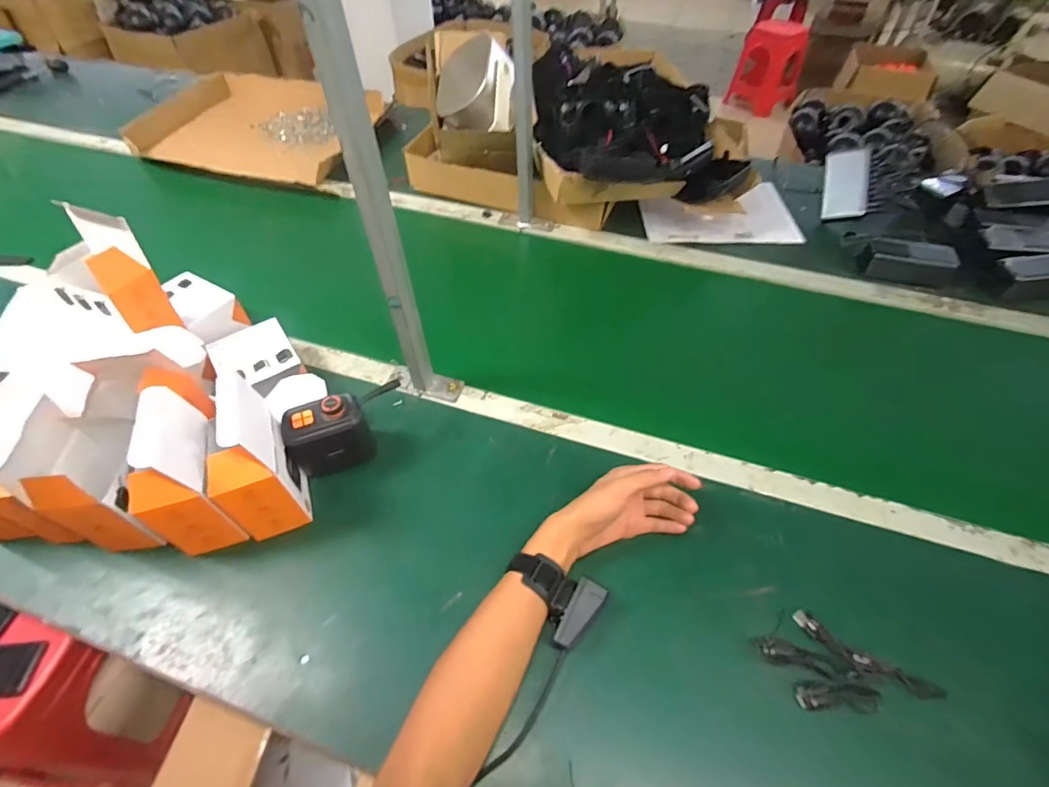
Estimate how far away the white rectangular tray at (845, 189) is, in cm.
93.5
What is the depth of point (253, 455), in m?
0.495
